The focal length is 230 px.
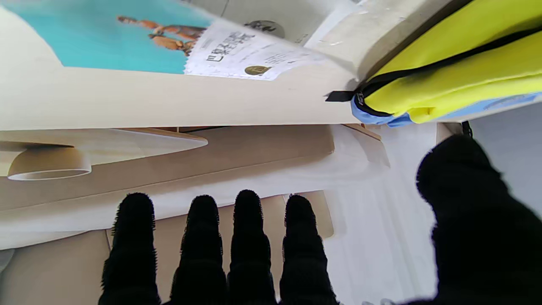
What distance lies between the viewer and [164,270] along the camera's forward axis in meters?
0.46

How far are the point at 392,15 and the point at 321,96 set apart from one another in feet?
0.62

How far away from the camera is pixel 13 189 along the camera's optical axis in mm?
425

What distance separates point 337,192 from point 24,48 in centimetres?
63.7

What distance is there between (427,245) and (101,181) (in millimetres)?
938

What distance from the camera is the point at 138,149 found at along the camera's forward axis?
484 millimetres

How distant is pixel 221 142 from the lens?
558mm

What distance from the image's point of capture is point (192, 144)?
1.738 ft

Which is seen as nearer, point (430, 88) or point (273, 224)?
point (430, 88)

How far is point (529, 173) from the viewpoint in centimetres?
76.0

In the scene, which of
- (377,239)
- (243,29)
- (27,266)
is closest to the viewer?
(243,29)

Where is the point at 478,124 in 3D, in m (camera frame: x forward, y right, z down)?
(0.878, 0.837, -0.107)

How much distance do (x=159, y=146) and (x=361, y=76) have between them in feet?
1.36

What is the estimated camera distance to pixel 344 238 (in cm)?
60.0

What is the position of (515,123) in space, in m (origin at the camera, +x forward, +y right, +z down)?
(0.788, 0.886, -0.101)

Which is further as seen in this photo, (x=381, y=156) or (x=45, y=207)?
(x=381, y=156)

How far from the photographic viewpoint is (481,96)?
0.739ft

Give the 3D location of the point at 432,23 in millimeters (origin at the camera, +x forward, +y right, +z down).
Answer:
(226, 170, -127)

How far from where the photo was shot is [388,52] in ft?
0.89

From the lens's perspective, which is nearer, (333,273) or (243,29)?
(243,29)

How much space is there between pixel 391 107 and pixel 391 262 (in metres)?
0.55

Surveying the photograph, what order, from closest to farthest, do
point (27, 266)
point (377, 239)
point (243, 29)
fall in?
point (243, 29) → point (27, 266) → point (377, 239)

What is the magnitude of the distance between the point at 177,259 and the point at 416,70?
510 mm
